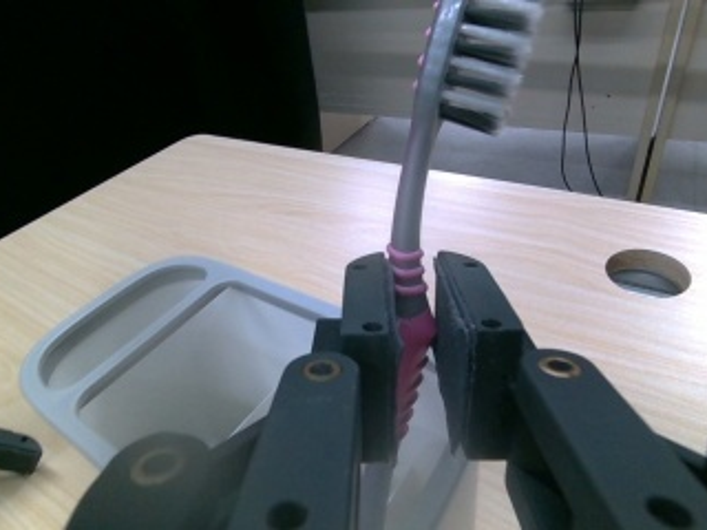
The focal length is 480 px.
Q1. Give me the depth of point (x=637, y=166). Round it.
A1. Around 139cm.

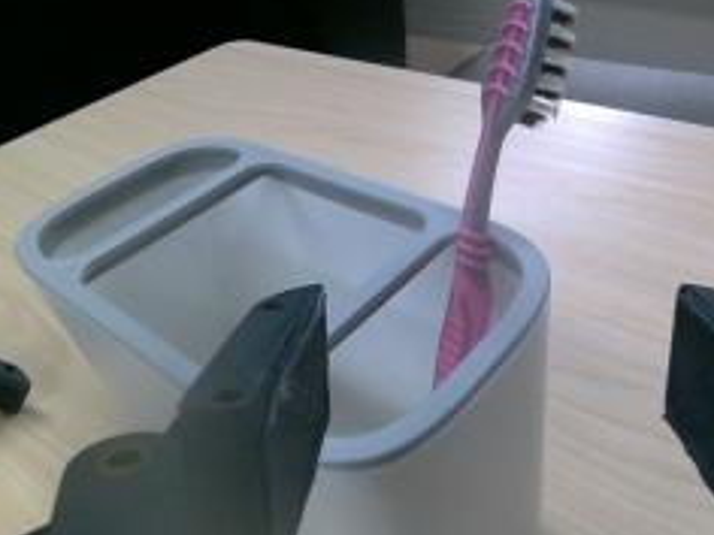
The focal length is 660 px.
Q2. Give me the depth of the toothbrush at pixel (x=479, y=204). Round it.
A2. Around 15cm.

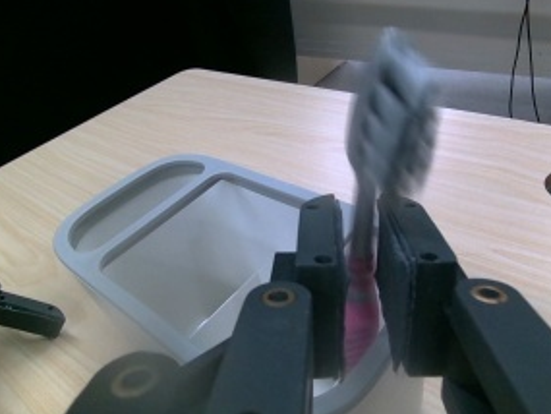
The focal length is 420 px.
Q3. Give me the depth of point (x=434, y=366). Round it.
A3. Around 8cm.

